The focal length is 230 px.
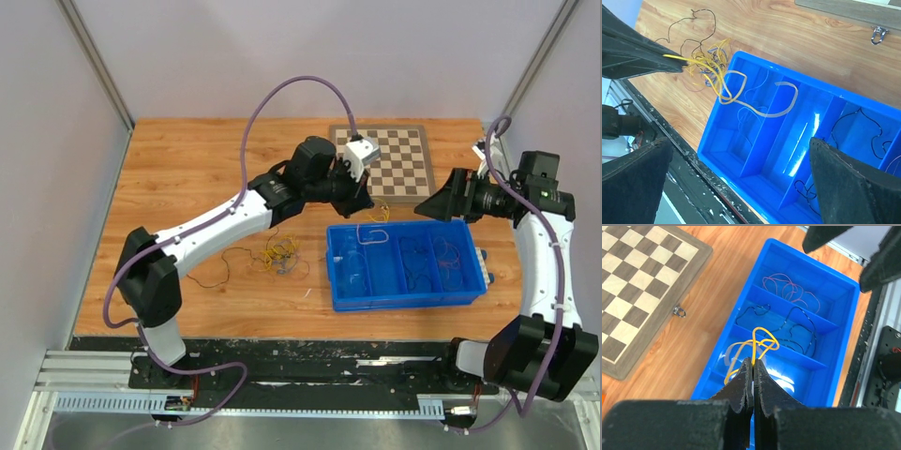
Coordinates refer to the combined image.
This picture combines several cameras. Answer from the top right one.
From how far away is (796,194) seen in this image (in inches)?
13.48

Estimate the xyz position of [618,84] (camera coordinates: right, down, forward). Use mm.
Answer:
(-495, -102, 830)

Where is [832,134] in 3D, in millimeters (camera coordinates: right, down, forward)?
(120, 34, 337)

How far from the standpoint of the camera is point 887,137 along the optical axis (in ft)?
0.977

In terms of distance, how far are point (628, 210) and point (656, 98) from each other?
620 mm

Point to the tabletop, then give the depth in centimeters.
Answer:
(842, 64), 35.0 centimeters

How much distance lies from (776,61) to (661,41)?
419mm

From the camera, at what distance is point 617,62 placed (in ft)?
0.667

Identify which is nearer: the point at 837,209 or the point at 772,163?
the point at 837,209

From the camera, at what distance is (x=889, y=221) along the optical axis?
63 mm

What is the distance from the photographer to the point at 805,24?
0.394 m

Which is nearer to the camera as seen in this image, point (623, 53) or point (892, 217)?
point (892, 217)

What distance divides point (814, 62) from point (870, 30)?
9.1cm

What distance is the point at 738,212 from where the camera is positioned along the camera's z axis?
18.14 inches

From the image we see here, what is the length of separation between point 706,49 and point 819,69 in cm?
29.2

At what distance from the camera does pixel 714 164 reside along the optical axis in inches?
14.81

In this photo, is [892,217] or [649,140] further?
[649,140]

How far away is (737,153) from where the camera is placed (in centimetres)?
44.9
